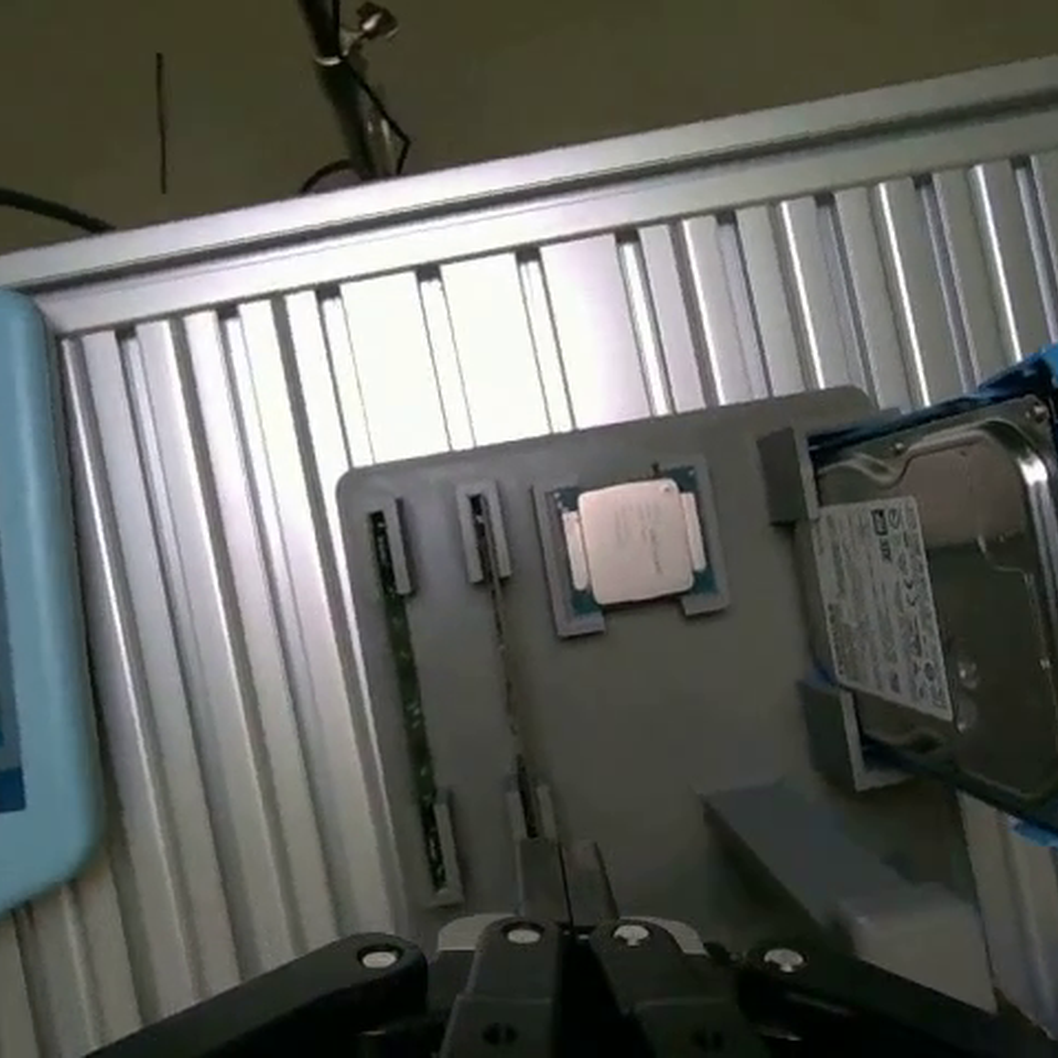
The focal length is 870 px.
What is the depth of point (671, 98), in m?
1.222
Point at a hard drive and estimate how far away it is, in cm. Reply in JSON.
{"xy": [988, 627], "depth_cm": 20.8}
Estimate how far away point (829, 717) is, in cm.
30.5
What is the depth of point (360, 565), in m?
0.329
